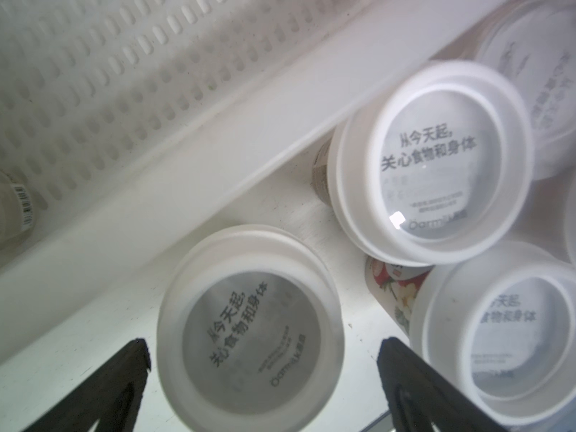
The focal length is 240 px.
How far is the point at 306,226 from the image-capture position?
15.9cm

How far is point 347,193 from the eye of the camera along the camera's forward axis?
3.40 inches

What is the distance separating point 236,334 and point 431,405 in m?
0.063

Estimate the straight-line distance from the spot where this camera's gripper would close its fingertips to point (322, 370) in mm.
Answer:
22

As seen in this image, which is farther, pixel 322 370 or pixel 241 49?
pixel 241 49

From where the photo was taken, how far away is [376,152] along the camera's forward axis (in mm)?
81

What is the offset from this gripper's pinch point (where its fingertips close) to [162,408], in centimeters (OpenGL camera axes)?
(-7.6, -7.2, -6.1)

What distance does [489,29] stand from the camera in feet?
0.358

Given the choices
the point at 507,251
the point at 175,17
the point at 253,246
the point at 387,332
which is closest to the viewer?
the point at 253,246

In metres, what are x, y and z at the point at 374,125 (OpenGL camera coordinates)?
(0.027, 0.027, -0.081)

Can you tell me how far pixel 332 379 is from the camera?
93 mm

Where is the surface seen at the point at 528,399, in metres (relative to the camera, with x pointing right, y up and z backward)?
(0.099, -0.071, -0.111)

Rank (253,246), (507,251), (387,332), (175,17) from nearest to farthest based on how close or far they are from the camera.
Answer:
(253,246), (507,251), (175,17), (387,332)

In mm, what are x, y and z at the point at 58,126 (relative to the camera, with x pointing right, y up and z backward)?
(-127, 46, -121)

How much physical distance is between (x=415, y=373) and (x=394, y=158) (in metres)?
0.067

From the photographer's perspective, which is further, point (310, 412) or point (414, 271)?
point (414, 271)

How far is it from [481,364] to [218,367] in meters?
0.115

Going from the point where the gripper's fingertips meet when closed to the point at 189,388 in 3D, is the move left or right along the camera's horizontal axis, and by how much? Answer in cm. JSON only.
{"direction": "left", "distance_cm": 2.6}

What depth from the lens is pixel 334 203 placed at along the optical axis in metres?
0.093

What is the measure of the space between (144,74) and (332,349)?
6.17 inches

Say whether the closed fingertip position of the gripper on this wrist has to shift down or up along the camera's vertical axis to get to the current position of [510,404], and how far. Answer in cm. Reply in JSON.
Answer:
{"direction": "down", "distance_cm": 2.3}

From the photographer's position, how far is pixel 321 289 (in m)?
0.088

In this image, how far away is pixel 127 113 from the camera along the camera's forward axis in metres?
0.127

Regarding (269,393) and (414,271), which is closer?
(269,393)

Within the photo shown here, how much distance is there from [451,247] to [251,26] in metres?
0.144

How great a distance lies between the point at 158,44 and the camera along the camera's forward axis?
126mm
